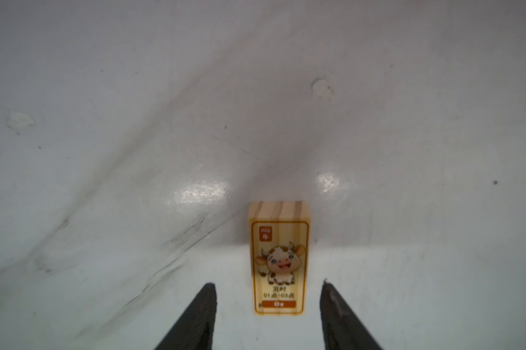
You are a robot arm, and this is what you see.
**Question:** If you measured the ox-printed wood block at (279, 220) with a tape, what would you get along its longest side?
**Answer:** 6.0 centimeters

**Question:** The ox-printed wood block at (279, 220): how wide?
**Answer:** 2.7 centimeters

